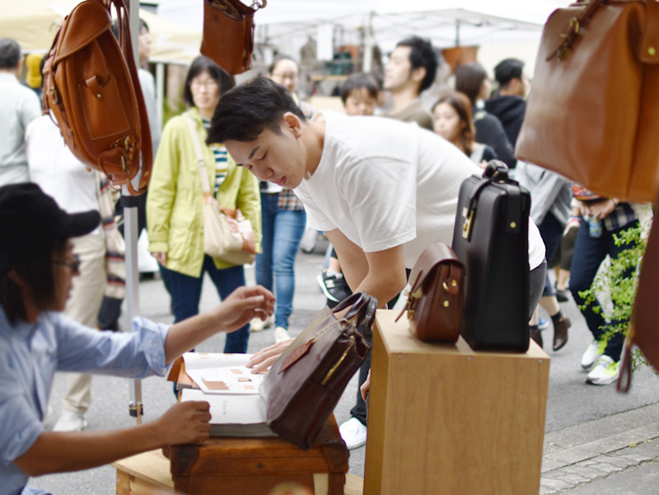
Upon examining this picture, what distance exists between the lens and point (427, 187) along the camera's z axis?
7.25 feet

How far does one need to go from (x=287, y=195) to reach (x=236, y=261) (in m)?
1.04

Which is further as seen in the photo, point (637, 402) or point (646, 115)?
point (637, 402)

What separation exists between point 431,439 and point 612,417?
8.35 ft

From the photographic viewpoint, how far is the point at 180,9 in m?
6.87

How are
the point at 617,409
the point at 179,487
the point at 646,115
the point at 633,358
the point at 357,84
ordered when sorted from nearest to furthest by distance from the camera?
1. the point at 646,115
2. the point at 179,487
3. the point at 633,358
4. the point at 617,409
5. the point at 357,84

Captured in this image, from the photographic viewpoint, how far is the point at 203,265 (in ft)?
12.6

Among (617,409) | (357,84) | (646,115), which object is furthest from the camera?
(357,84)

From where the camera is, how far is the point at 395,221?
202 cm

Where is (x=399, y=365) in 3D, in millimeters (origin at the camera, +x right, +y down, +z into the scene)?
(162, 271, 1659)

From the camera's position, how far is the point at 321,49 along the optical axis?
9.13 meters

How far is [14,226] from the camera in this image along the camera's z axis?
141 cm

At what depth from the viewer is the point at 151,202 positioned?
3797 mm

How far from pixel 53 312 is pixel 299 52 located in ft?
34.8

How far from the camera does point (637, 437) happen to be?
3535 millimetres

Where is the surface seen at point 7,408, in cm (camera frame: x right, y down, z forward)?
(-62, 31, 139)

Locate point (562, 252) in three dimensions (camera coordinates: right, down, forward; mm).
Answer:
(2007, 46, 6207)

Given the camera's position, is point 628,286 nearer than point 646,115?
No

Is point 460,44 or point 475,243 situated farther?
point 460,44

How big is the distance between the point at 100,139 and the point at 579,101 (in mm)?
1358

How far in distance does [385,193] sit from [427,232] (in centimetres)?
33

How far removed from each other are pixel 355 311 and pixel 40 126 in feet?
7.67

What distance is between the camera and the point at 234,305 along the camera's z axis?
6.04 feet
